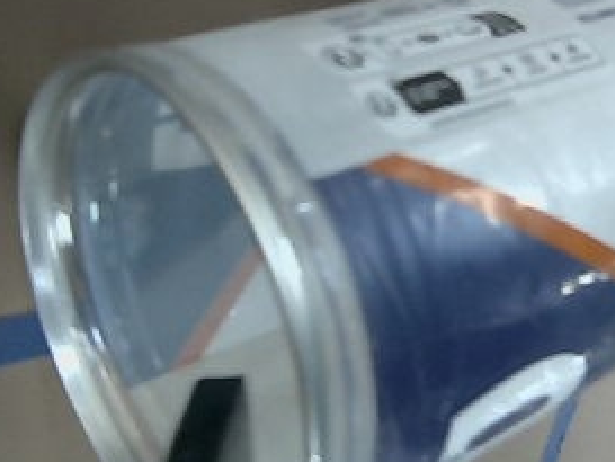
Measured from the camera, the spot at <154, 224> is 18.0 cm away.
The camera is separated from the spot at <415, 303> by 13.8 cm.
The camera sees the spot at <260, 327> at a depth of 18.8 cm.
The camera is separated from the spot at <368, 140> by 14.2 cm.
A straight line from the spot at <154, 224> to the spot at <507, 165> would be 6.3 cm long.
